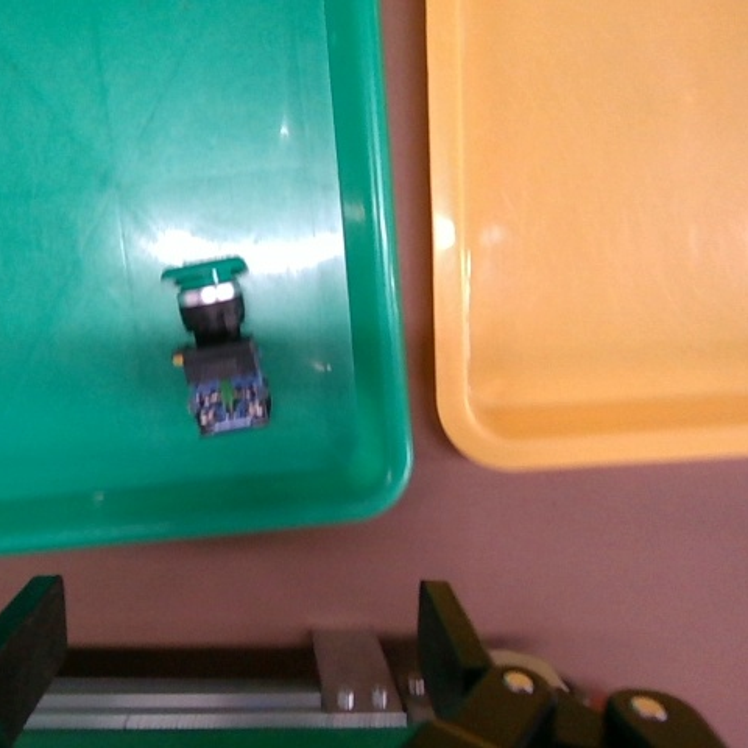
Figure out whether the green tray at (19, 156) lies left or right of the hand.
left

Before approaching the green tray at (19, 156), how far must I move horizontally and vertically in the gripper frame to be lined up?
114 millimetres left, 149 millimetres up

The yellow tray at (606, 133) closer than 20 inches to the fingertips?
yes

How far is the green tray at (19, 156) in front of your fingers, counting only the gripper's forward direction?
138 millimetres

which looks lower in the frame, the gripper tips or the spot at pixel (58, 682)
the spot at pixel (58, 682)

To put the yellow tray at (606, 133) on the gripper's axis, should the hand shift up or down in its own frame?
up

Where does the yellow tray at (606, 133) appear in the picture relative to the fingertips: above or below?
above

